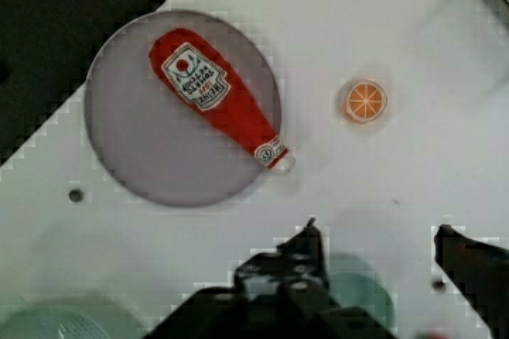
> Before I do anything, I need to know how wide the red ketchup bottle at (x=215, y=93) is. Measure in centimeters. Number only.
6.2
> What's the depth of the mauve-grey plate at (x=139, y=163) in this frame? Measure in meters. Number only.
0.546
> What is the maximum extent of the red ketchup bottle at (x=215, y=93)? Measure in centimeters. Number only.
22.1
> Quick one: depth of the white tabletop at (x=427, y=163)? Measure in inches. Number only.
22.6
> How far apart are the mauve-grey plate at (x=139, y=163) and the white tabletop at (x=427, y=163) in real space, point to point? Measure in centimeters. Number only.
37.1
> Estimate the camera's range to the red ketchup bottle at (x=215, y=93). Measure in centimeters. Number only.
52.1
